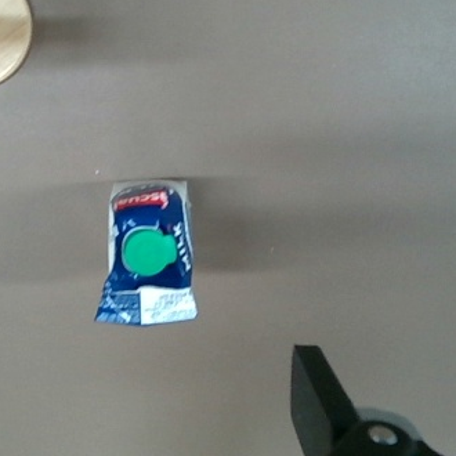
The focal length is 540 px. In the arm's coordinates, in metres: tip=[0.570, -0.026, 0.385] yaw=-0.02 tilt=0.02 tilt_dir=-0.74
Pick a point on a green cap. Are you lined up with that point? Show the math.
Green cap: pixel (149, 250)
Spot straight below the gripper: (148, 238)
Error right in the image ≈ 0.000 m
Error up in the image ≈ -0.008 m
Image right, in the arm's axes = (cos(yaw), sin(yaw)) = (cos(-0.02), sin(-0.02)) = (1.000, -0.020)
Image up, in the arm's axes = (-sin(yaw), cos(yaw)) = (0.020, 1.000)
Move = error right × image right + error up × image up = 0.000 × (1.000, -0.020) + (-0.008) × (0.020, 1.000) = (0.000, -0.008) m
Goal = tip + move = (0.570, -0.026) + (0.000, -0.008) = (0.570, -0.034) m
Length of the move = √(0.000² + (-0.008)²) = 0.008 m
Lined up (within 0.02 m)? 0.008 < 0.02, so yes
